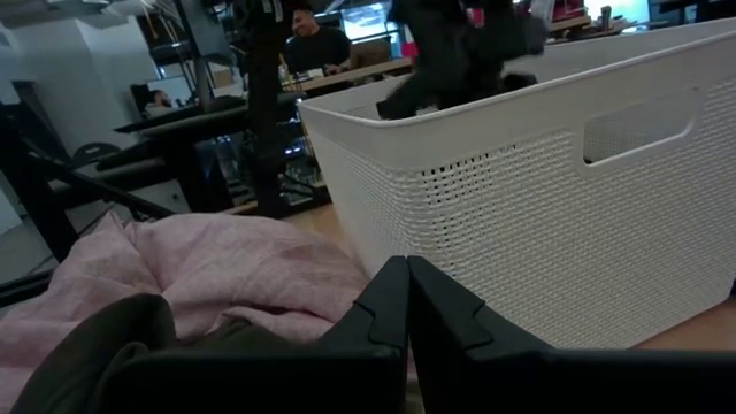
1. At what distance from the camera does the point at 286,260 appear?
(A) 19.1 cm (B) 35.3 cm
(B)
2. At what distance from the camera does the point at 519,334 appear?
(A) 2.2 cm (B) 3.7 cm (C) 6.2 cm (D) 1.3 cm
(C)
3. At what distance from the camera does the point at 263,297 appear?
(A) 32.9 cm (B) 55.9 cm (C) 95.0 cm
(A)
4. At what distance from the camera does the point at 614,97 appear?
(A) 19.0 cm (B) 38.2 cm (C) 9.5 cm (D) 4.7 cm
(A)
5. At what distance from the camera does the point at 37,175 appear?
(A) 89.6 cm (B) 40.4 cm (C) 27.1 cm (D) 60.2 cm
(D)
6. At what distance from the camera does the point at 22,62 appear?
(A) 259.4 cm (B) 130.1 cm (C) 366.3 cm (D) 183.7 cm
(C)
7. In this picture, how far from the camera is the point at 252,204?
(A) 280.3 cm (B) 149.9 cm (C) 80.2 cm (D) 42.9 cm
(C)
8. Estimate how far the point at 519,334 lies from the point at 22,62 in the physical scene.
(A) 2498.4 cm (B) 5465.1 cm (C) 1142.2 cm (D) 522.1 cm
(D)
